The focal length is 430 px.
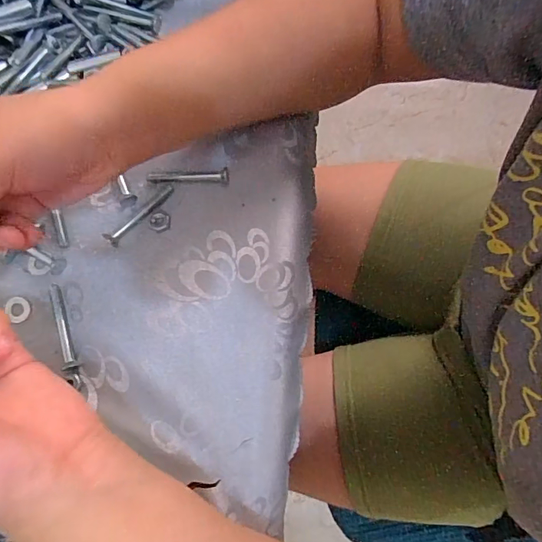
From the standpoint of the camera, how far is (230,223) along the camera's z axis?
0.291 metres

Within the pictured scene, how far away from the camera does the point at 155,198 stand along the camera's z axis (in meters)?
0.292

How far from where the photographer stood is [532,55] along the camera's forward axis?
238mm

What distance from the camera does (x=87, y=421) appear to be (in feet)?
0.617

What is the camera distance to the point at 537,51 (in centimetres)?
23.6

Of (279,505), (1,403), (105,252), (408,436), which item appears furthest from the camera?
(408,436)

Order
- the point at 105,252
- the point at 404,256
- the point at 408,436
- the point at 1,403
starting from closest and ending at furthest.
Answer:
the point at 1,403 → the point at 105,252 → the point at 408,436 → the point at 404,256

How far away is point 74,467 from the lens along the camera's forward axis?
0.563 ft

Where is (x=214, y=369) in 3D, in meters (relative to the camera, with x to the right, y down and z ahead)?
(-0.035, 0.061, 0.268)

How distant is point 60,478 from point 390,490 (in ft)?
1.277

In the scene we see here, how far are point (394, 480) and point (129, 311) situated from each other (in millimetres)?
345

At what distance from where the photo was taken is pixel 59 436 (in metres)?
0.175

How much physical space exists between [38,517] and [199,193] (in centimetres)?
20.0

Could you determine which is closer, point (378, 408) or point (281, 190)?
point (281, 190)

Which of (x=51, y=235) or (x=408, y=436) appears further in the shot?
(x=408, y=436)

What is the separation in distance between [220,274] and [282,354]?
65mm

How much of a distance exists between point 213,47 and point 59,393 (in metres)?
0.197

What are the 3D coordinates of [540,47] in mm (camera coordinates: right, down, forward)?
(146, -121, 234)

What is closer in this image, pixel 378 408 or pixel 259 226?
pixel 259 226

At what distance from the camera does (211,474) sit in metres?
0.255

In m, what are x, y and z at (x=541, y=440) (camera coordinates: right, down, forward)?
(0.155, 0.097, 0.249)

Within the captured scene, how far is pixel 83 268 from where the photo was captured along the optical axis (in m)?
0.282
